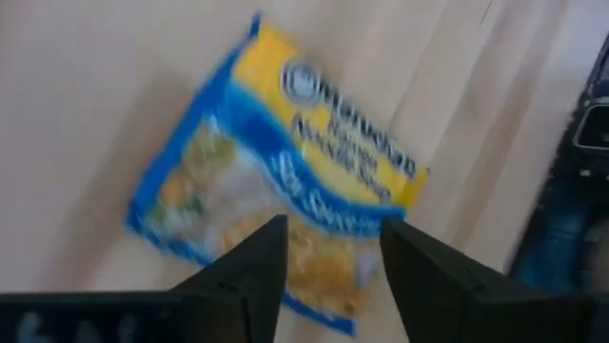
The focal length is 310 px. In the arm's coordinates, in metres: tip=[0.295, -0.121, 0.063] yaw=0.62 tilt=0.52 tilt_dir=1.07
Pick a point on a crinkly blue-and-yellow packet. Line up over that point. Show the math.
Crinkly blue-and-yellow packet: pixel (276, 151)
Spot straight below the gripper: (297, 208)
Offset right in the image ≈ -0.008 m
Offset up in the image ≈ 0.027 m
Image right, in the arm's axes = (cos(yaw), sin(yaw)) = (cos(0.62), sin(0.62)) = (0.814, 0.581)
Image up, in the arm's axes = (-sin(yaw), cos(yaw)) = (-0.581, 0.814)
Move = offset right · image right + offset up · image up = -0.008 · (0.814, 0.581) + 0.027 · (-0.581, 0.814) = (-0.022, 0.017) m
Goal = tip + move = (0.295, -0.121) + (-0.022, 0.017) = (0.273, -0.104) m
Length of the move = √((-0.022)² + 0.017²) = 0.028 m
Lined up before the move (within 0.02 m)? 0.028 ≥ 0.02, so no
